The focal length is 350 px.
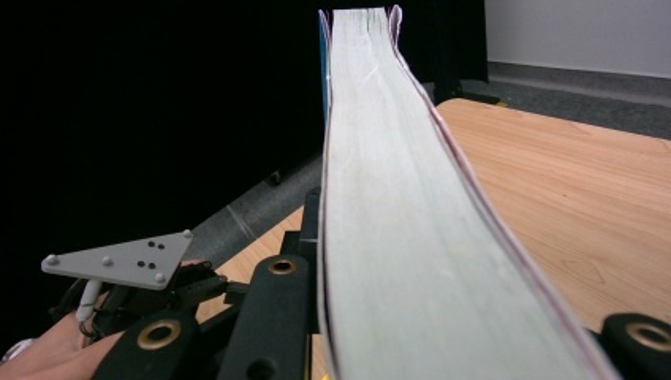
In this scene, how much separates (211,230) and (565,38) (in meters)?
1.65

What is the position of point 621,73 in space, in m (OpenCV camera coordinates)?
(1.029, -0.417, 1.225)

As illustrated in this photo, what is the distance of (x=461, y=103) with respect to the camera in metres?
0.52

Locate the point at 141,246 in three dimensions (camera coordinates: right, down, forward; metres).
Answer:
(-0.139, 0.041, 0.246)

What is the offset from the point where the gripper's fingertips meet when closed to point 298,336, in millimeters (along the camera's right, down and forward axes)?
(-15, 18, -56)

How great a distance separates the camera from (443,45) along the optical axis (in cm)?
137.1

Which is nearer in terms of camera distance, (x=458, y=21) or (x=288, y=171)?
(x=458, y=21)

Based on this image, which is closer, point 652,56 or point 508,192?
point 508,192

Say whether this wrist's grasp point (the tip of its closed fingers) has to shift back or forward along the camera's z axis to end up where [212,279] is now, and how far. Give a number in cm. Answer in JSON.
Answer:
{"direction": "forward", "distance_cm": 20.9}

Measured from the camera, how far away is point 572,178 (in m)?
0.35

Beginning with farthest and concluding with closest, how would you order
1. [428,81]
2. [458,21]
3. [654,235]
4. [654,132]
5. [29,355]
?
[428,81] > [458,21] > [654,132] > [654,235] > [29,355]

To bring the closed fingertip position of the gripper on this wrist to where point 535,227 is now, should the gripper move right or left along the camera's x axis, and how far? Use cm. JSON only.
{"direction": "right", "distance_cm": 18.1}

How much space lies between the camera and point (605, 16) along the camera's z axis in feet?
3.83

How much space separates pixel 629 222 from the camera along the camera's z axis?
0.29m

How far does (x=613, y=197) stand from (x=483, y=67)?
127.3cm

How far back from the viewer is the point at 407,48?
4.976 ft

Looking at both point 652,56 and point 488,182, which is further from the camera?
point 652,56

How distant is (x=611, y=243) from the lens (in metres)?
0.29

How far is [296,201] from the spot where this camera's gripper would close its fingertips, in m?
1.39

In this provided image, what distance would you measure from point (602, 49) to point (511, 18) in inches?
13.94

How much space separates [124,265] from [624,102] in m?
1.59

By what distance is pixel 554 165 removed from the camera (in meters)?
0.37

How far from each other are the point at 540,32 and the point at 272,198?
130.6 cm

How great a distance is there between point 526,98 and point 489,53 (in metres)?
0.30

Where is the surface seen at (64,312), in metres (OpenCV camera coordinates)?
(-0.207, 0.094, 0.260)

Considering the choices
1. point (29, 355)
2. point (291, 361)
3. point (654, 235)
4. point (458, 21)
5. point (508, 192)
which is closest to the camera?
point (291, 361)

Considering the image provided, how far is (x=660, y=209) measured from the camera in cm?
29.2
